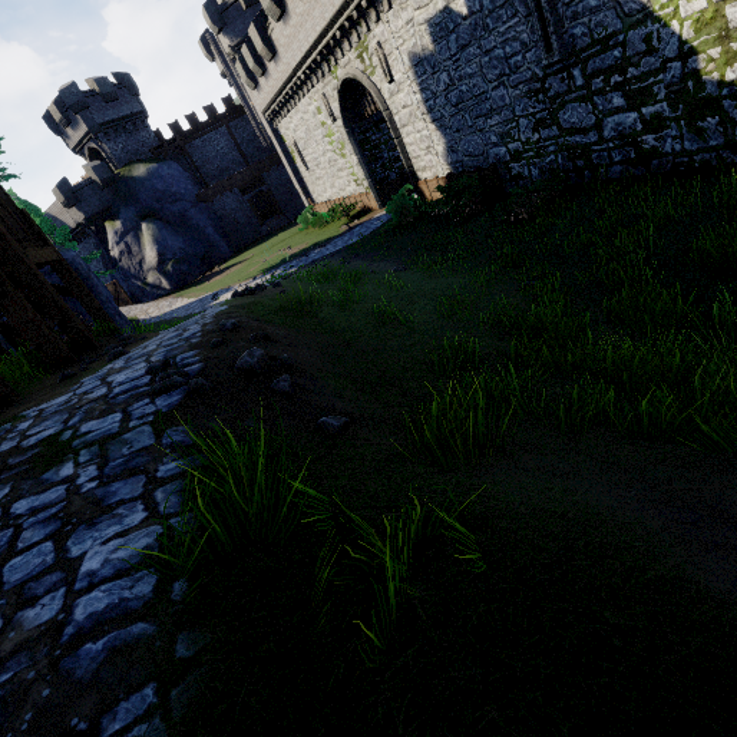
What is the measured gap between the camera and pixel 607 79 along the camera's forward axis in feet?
37.5

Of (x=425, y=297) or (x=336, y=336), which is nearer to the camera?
(x=336, y=336)

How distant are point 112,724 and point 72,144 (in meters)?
52.9

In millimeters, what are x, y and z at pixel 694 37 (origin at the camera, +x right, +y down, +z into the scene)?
(6709, -6808, 9409)

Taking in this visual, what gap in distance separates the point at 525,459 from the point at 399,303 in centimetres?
614

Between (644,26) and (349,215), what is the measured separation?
19834 mm

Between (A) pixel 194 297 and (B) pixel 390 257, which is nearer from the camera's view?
(B) pixel 390 257

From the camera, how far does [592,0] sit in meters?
10.7

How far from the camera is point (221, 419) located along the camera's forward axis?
3565mm

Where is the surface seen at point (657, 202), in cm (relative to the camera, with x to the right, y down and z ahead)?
(621, -357, 984)

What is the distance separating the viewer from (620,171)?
12535mm

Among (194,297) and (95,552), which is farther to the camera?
(194,297)

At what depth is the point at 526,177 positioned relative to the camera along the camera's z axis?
51.3 ft

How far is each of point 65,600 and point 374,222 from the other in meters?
23.4

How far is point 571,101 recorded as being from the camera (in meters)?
12.6

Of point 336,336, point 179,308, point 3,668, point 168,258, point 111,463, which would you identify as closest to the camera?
point 3,668

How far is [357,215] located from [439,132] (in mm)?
10724

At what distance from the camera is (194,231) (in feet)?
133

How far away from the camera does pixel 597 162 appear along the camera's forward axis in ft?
42.6

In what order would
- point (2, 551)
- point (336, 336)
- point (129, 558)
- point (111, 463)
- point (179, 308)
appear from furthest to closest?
point (179, 308)
point (336, 336)
point (111, 463)
point (2, 551)
point (129, 558)

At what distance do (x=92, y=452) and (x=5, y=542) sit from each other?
0.83 metres

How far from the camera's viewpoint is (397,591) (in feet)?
6.01

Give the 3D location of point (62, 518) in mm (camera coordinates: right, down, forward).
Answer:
(-1849, 902, 2778)
